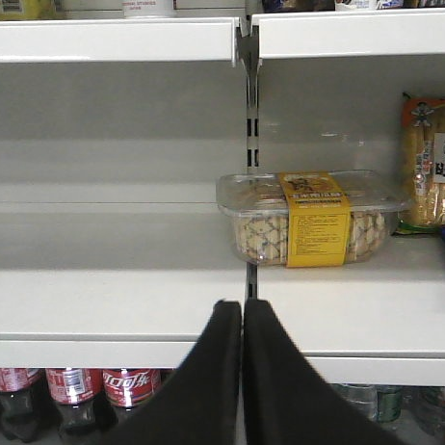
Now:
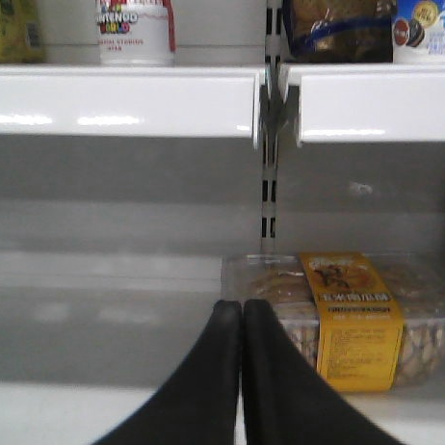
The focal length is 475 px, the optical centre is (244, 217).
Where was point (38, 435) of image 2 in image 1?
[87, 298]
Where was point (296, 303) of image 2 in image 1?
[272, 200]
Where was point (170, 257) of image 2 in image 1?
[175, 185]
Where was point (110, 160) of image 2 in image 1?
[123, 105]
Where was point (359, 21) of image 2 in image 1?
out of view
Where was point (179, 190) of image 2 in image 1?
[180, 128]
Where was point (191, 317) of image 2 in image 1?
[193, 229]
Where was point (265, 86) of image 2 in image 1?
[239, 28]
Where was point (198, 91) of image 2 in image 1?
[196, 31]
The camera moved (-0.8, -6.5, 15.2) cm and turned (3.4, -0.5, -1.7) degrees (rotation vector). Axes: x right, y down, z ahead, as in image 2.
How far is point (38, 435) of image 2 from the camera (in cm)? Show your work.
Same point in image 1: (87, 298)
Lens distortion: small
Corrected for the turn = (87, 298) rotated by (-3.4, 0.5, 1.7) degrees = (87, 322)
Parallax in y = 322 - 435 = -113 px
Pixels from centre = 322 - 217 = 105 px
Depth = (focal length * move down - pixels from centre * move ahead) / parallax = (475 * (-6.5) - 105 * 15.2) / (-113) = (-3087.5 - 1596) / (-113) = -4683.5 / (-113) = 41.4 cm
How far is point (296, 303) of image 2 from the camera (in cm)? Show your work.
Same point in image 1: (272, 200)
Lens distortion: small
Corrected for the turn = (272, 200) rotated by (-3.4, 0.5, 1.7) degrees = (276, 229)
Parallax in y = 229 - 303 = -74 px
Pixels from centre = 229 - 217 = 12 px
Depth = (focal length * move down - pixels from centre * move ahead) / parallax = (475 * (-6.5) - 12 * 15.2) / (-74) = (-3087.5 - 182.4) / (-74) = -3269.9 / (-74) = 44.2 cm
